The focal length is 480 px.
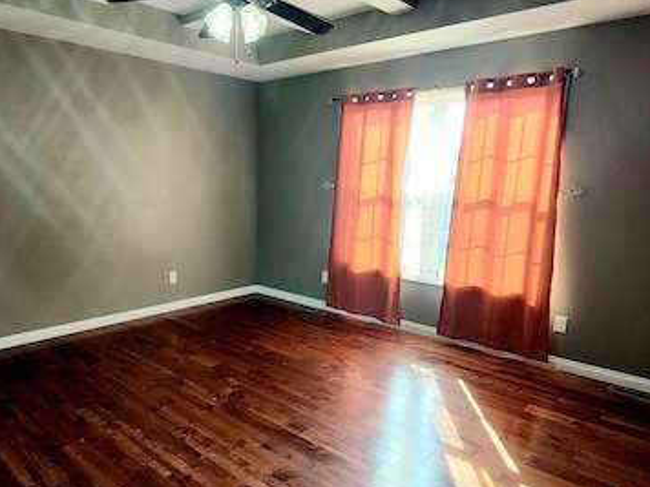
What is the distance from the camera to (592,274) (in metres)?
3.44

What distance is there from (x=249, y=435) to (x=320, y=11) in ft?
10.1

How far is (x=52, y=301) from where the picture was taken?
3610 mm

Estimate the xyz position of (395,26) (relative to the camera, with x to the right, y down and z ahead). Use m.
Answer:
(0.46, -1.53, 3.64)

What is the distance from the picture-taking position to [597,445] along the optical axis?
8.53 feet

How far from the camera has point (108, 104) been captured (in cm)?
386

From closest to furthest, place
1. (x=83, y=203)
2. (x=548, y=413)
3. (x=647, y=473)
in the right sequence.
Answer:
1. (x=647, y=473)
2. (x=548, y=413)
3. (x=83, y=203)

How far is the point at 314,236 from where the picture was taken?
491 cm

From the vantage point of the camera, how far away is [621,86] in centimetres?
332

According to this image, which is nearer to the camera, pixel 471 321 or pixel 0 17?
pixel 0 17

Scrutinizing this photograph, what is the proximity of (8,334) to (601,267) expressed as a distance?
425 centimetres

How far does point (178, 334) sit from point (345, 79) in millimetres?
2744

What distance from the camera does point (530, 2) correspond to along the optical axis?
122 inches

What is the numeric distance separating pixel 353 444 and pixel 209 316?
94.4 inches

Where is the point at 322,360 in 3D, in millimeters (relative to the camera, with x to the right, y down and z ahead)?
(-44, 881, 3534)

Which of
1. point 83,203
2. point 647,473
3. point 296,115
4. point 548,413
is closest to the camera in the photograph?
point 647,473

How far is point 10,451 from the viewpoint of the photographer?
2076 millimetres

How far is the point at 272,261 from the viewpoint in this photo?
5281mm

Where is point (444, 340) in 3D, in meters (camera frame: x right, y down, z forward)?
(0.94, 0.81, 4.04)

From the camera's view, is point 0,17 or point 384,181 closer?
point 0,17

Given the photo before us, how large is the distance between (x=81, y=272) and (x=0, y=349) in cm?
85

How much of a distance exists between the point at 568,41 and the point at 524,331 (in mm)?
1963
